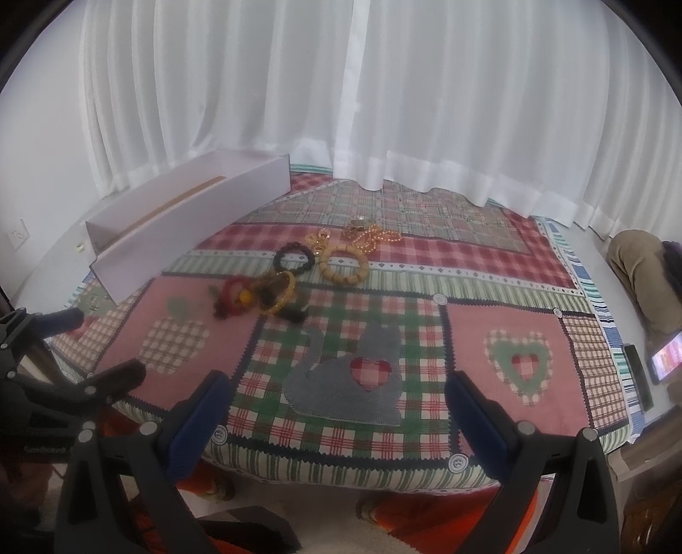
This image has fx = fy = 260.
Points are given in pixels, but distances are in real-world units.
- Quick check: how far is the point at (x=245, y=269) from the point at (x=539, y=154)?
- 76.1 cm
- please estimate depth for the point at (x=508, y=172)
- 54.4 cm
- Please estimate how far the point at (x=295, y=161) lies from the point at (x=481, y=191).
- 55.0 cm
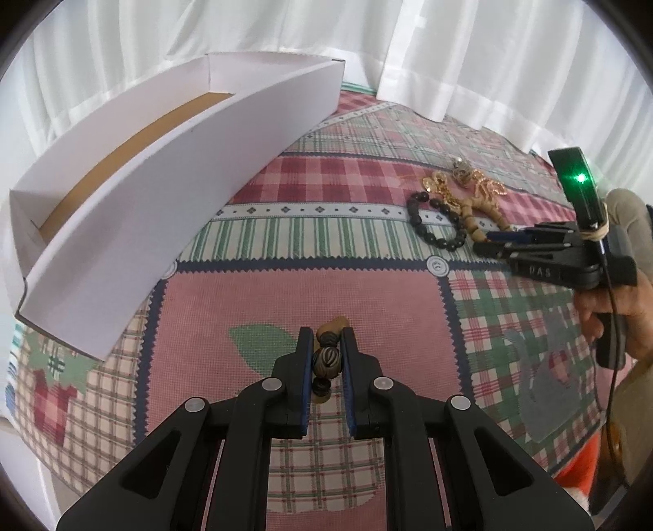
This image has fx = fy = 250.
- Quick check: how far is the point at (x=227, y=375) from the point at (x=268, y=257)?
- 10.1 cm
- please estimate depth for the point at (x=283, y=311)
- 18.3 cm
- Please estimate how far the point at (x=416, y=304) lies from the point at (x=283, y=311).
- 10.7 cm
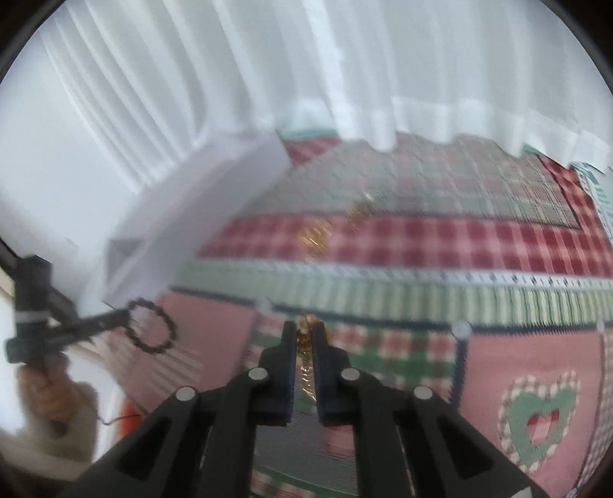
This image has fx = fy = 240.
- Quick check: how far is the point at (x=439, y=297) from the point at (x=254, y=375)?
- 22.9 cm
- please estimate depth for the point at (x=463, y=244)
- 25.2 cm
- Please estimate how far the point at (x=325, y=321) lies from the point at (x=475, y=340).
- 17.4 cm
